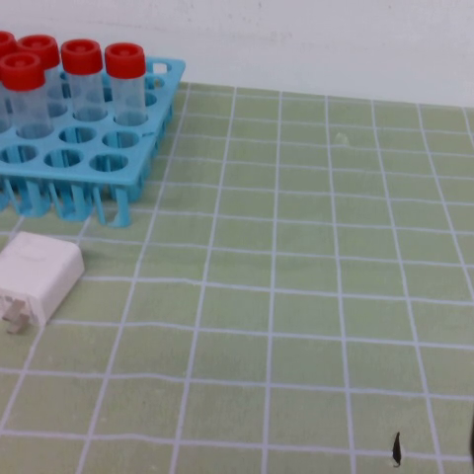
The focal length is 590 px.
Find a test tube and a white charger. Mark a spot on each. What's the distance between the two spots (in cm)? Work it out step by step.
Test tube: at (81, 54), depth ≈ 42.8 cm
White charger: at (33, 274), depth ≈ 36.9 cm
Gap across the image ≈ 15.4 cm
Depth gap = 42.8 - 36.9 = 5.9 cm
Straight-line distance = sqrt(gap across the image^2 + depth gap^2) = sqrt(15.4^2 + 5.9^2) = 16.5 cm
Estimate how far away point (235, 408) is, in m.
0.342
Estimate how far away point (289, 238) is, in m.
0.455
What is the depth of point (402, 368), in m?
0.374
